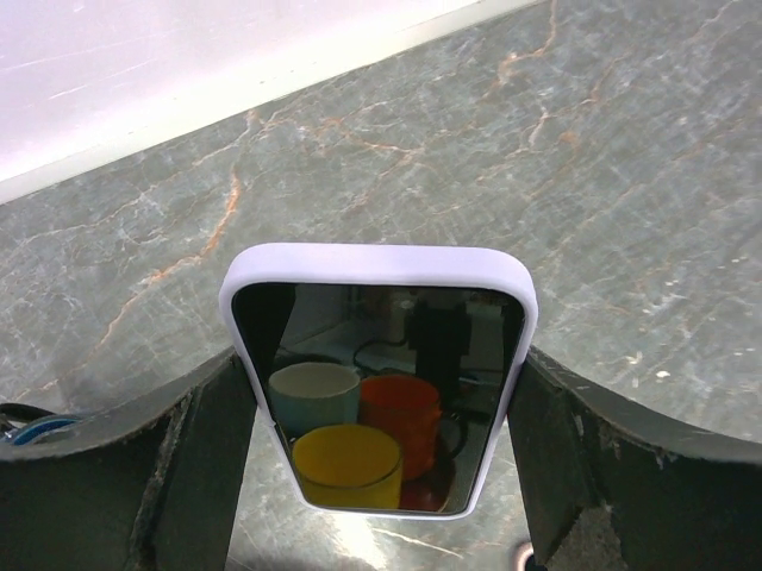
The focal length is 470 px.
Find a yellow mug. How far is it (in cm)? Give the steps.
Location: (348, 464)
Edges: (295, 466), (401, 466)
Apparent size = 401 - 295 = 106 px
Physical size ~ 3.9 cm
Depth = focal length * physical size / apparent size = 470 * 3.9 / 106 = 17.3 cm
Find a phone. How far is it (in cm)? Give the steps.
Location: (382, 353)
Edges: (249, 377), (512, 384)
Apparent size = sqrt((512 - 249)**2 + (384 - 377)**2) = 263 px
Physical size ~ 7.3 cm
Depth = focal length * physical size / apparent size = 470 * 7.3 / 263 = 13.0 cm
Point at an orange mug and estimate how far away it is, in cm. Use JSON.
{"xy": [398, 403], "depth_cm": 14.2}
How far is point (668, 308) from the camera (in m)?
0.377
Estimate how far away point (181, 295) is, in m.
0.387
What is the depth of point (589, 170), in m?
0.402
